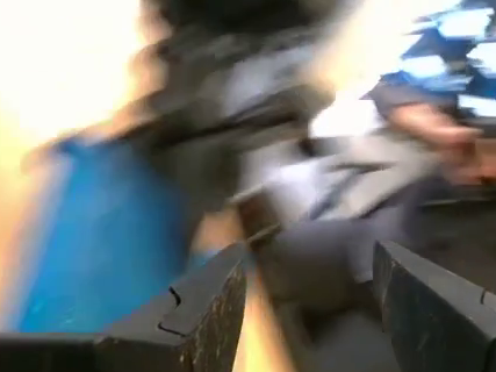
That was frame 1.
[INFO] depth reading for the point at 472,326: 0.06 meters.
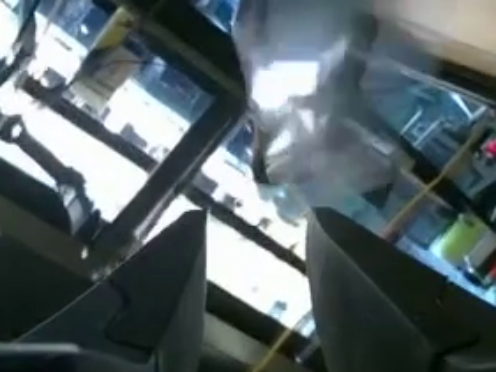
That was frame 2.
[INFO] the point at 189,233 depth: 0.09 meters.
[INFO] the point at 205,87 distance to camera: 0.93 meters.
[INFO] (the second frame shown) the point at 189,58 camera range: 0.86 meters.
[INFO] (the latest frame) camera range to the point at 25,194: 2.88 meters.
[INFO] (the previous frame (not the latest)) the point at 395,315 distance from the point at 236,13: 0.21 meters.
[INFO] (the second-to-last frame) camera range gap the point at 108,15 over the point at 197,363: 0.48 meters.
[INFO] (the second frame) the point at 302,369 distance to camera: 3.58 meters.
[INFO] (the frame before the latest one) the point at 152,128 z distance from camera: 0.23 meters.
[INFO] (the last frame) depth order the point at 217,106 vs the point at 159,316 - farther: The point at 217,106.
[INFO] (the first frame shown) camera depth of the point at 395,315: 0.09 meters.
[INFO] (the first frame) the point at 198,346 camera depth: 0.06 meters.
